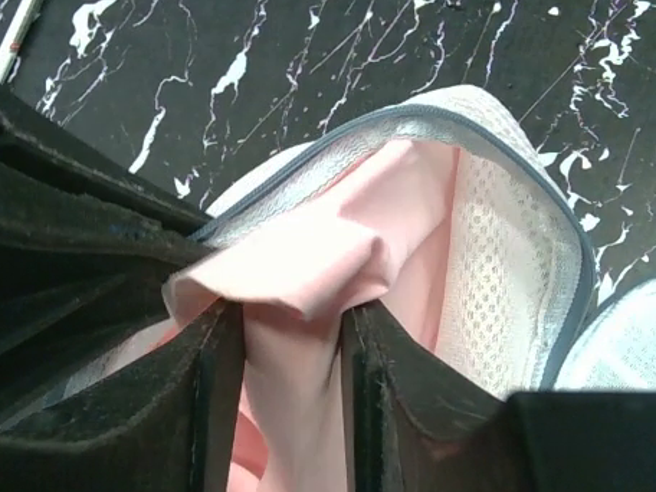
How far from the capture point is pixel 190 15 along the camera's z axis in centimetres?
36.6

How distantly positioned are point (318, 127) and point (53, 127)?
0.201 m

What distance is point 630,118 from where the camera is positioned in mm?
263

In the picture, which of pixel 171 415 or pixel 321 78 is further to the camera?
pixel 321 78

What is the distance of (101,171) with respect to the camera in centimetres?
12.9

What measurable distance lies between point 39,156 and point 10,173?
0.49 inches

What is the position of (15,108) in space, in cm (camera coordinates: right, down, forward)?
(-5.9, -2.6, 11.7)

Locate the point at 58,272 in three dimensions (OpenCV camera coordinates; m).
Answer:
(-0.055, 0.005, 0.126)

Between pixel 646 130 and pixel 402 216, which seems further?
pixel 646 130

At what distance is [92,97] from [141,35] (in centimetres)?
4.8

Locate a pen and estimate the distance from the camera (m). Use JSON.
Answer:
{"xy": [20, 26], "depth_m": 0.408}

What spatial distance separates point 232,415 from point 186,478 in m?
0.042

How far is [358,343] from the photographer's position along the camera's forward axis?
107mm

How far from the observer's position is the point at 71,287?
13.0cm

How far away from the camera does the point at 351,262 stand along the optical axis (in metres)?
0.133

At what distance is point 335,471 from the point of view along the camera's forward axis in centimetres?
15.6

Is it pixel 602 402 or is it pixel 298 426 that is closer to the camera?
pixel 602 402

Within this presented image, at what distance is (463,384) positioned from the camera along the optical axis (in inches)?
3.48
